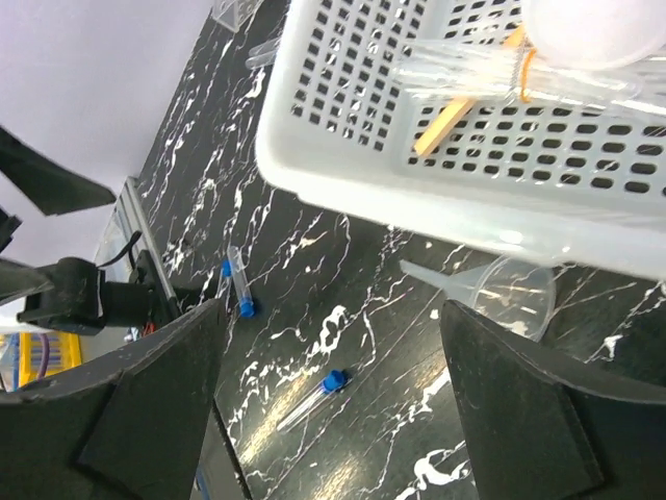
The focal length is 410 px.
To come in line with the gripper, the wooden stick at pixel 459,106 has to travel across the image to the left.
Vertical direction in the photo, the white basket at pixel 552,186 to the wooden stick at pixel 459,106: up.
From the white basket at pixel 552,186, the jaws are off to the left as seen in the photo.
